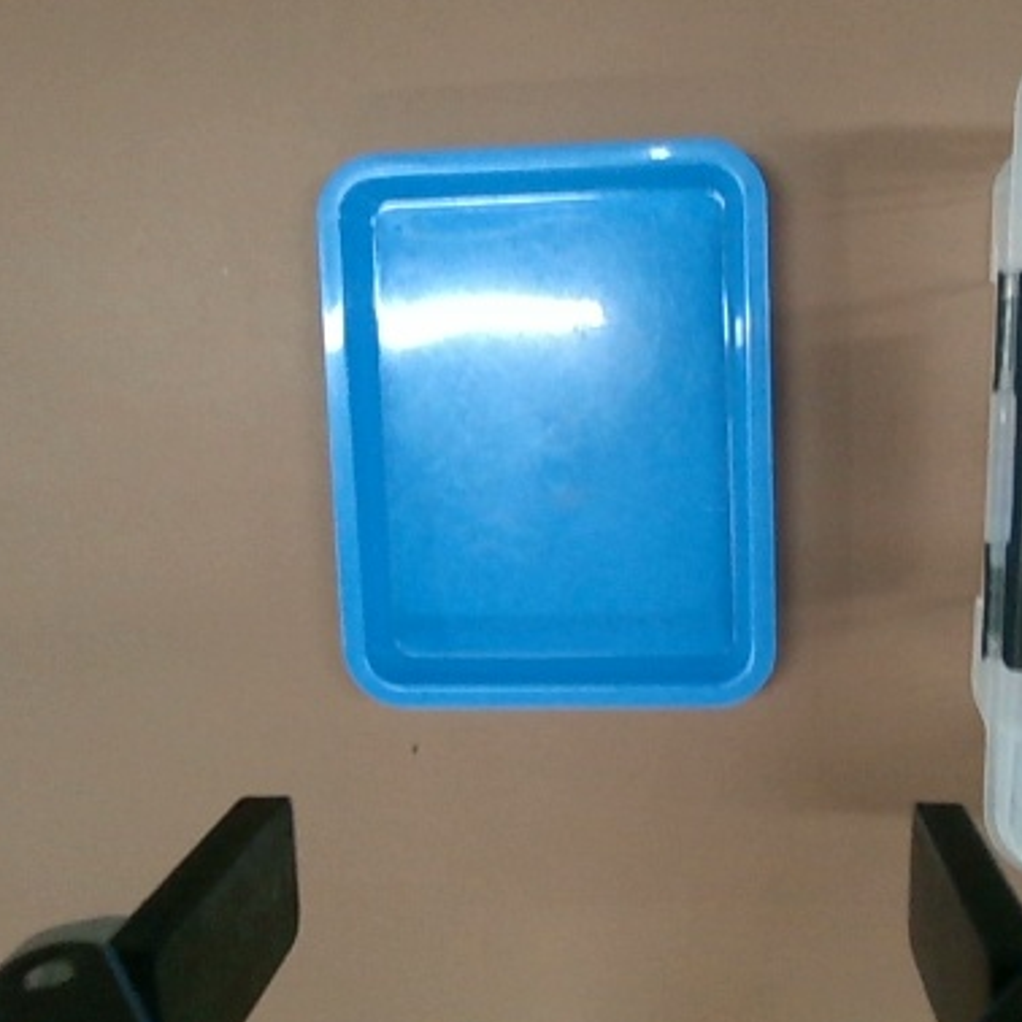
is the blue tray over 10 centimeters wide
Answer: Yes
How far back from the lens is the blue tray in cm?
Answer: 63.6 centimeters
